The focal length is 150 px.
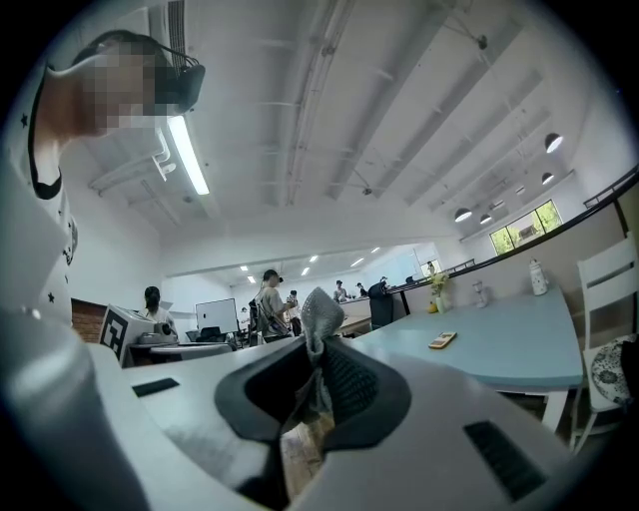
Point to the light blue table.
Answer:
(500,350)

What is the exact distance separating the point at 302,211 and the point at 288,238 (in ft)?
2.437

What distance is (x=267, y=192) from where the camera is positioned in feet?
9.074

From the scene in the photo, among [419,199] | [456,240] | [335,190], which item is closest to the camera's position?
[335,190]

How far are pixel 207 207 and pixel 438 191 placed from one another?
239.63 inches

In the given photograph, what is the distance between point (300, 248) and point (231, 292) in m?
3.638

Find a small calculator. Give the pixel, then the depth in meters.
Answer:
(442, 339), 0.502 meters

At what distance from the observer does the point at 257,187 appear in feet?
8.408

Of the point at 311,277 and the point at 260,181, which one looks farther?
the point at 311,277

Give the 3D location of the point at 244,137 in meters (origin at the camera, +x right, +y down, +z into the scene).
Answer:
(-1.064, -1.711, 1.627)

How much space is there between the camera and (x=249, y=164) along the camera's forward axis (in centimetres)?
206.3

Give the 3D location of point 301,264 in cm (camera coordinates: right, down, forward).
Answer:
(-63.7, 17.9, 491.8)

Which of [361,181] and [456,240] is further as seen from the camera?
[456,240]

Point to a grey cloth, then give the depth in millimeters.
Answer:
(318, 312), 103 millimeters

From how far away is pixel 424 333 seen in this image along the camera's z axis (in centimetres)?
68.5

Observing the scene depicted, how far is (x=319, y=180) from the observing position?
2.969 meters

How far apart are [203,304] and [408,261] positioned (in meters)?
6.850

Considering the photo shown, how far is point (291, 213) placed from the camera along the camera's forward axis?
315.2 centimetres

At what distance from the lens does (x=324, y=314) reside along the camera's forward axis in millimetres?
102

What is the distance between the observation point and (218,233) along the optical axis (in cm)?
260.2
